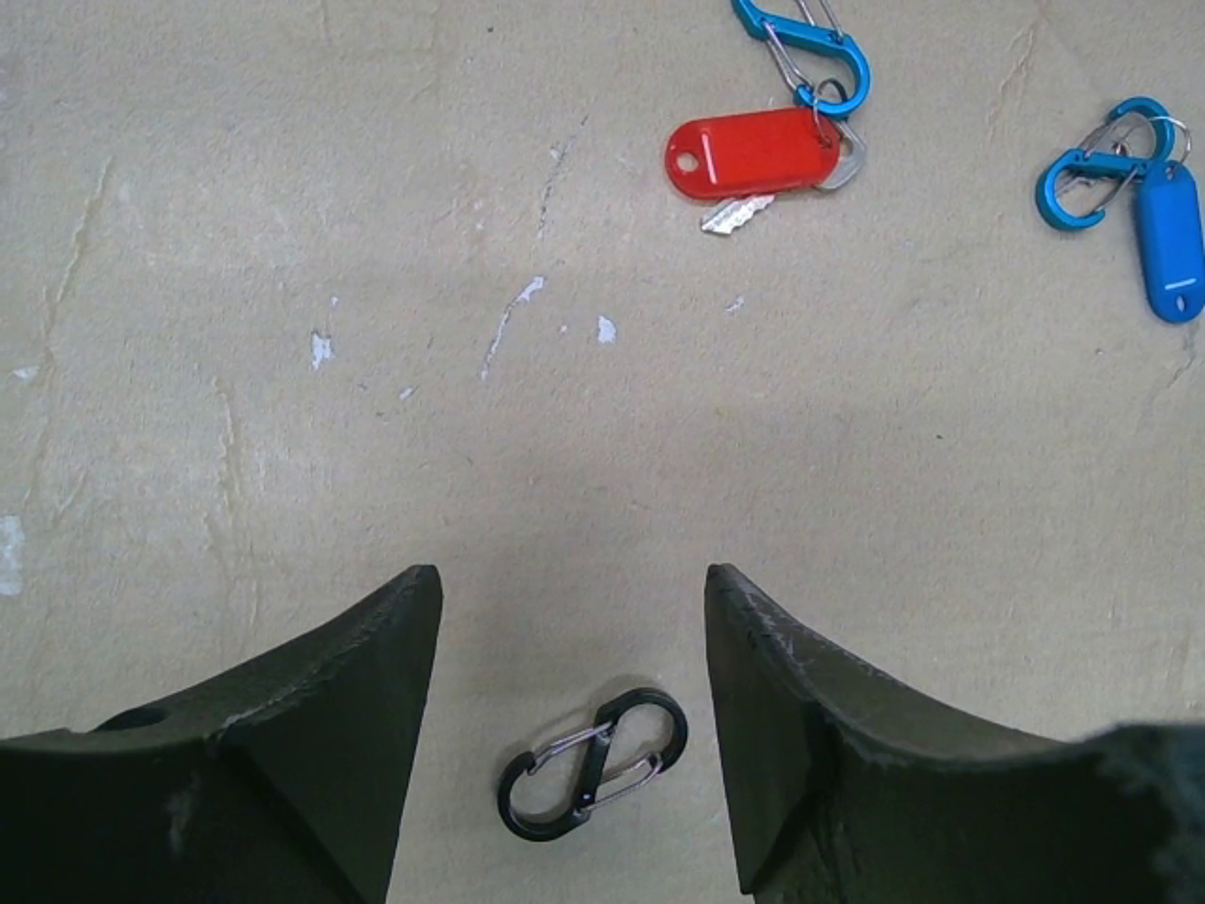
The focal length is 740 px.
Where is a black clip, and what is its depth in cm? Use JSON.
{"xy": [592, 761], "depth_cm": 18.2}
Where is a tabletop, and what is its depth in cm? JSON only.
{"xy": [283, 434], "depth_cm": 17.6}
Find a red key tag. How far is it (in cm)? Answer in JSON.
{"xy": [754, 155], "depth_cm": 19.7}
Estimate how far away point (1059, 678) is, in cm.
21.4
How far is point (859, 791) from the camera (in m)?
0.06
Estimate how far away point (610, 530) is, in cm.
19.0
